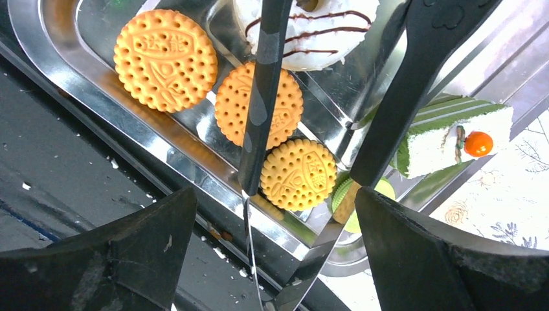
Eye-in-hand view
Question: Would moving the green cake slice at column 453, row 139 a bit to the right, as the camera sees it, bring it sideways closer to the white donut at column 311, row 32?
Answer: no

Question: As the camera sees it, on which side, left or right, is the black rail at column 97, row 194 free to be touched without a sideways swipe also catching the white donut at column 311, row 32?
Answer: left

Question: If the image were mirrored left to right before planning, on which side, right or left, would the black rail at column 97, row 194 appear?
Answer: right

Question: Measuring sideways from the green cake slice at column 453, row 139, which edge of the frame, left or right, could a ruler reach in the shortest distance?
Answer: right

